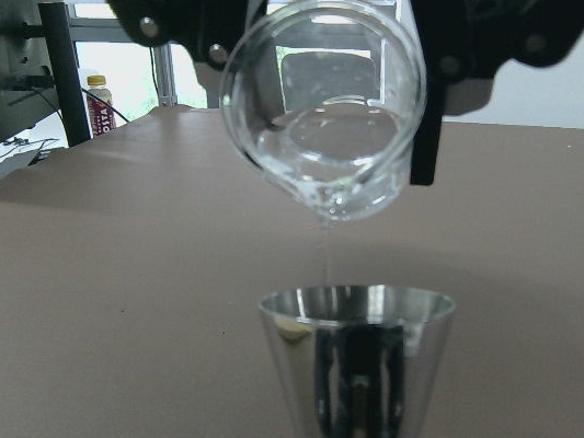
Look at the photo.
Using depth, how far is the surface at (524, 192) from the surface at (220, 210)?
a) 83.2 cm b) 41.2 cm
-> b
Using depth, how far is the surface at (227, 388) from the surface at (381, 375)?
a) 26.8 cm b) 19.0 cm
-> a
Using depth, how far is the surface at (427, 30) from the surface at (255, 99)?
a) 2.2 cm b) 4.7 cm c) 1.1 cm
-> b
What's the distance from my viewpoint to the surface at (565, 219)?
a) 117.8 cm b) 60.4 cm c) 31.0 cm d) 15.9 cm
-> b
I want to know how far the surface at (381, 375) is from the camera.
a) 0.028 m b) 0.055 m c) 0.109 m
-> c
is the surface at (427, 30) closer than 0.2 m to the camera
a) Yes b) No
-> a
